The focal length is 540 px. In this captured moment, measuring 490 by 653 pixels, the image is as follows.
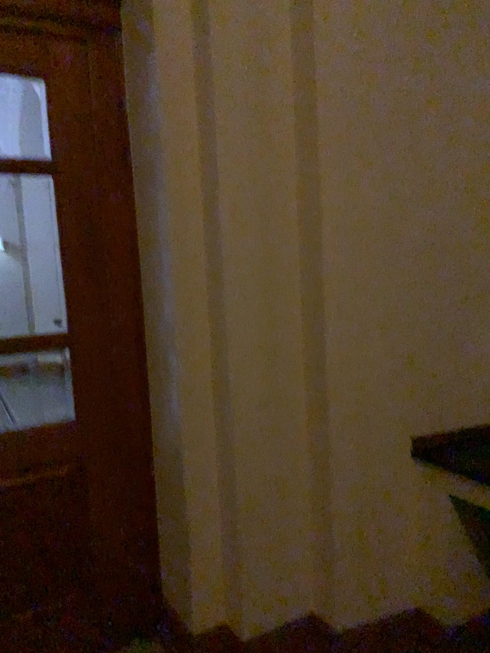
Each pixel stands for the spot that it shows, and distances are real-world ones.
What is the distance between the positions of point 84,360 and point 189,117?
3.53 feet

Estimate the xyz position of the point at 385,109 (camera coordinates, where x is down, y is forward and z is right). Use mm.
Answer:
(-809, 2088, 546)

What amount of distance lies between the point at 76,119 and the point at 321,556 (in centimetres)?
204

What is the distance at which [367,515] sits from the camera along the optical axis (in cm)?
218

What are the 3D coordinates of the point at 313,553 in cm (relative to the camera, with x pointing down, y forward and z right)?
(94, 218, 28)

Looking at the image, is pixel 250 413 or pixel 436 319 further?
pixel 436 319

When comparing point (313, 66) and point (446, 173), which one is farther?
point (446, 173)

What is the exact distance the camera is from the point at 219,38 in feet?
6.40

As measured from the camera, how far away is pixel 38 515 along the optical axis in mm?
2250

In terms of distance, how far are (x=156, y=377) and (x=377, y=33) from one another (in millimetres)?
1610

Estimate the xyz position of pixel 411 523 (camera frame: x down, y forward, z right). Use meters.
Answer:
(0.85, 2.25, 0.69)

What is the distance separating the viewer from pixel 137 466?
7.92ft

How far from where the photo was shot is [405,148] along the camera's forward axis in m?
2.13

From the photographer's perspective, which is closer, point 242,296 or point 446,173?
point 242,296

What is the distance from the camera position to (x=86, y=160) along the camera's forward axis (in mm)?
2250

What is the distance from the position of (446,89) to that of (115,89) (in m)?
1.36

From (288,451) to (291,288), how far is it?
2.16ft

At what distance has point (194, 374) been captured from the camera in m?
2.14

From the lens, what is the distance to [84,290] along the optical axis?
2.29 m

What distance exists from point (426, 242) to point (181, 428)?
4.09 ft

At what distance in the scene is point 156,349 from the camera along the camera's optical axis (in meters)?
2.25
